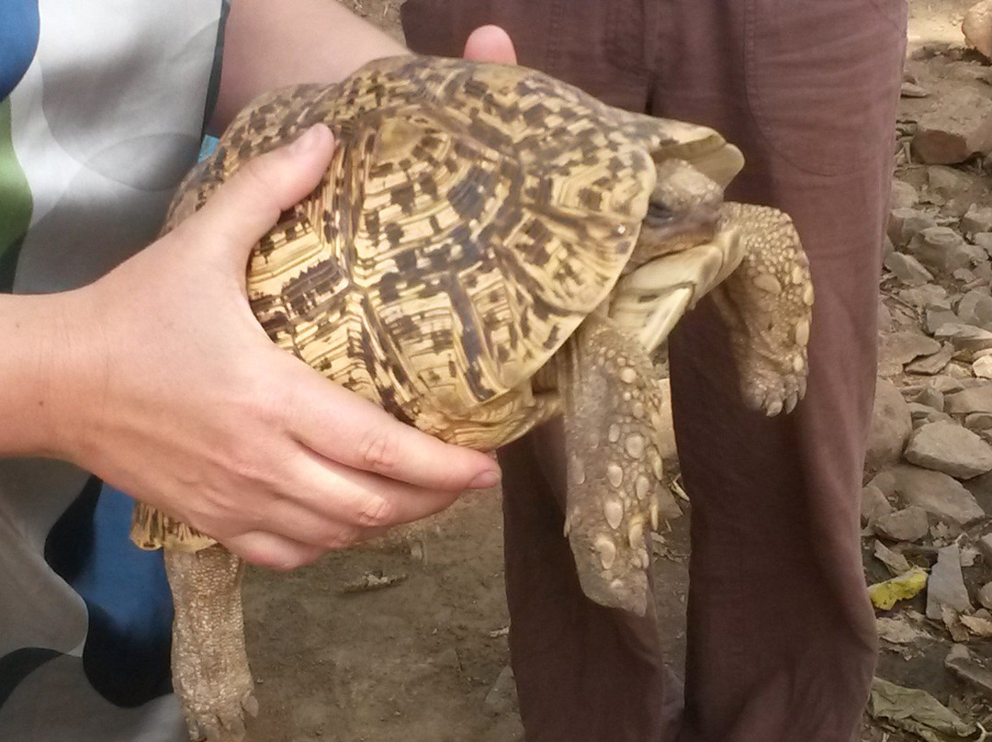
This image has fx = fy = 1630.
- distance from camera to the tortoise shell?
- I'd estimate 60.1 centimeters.
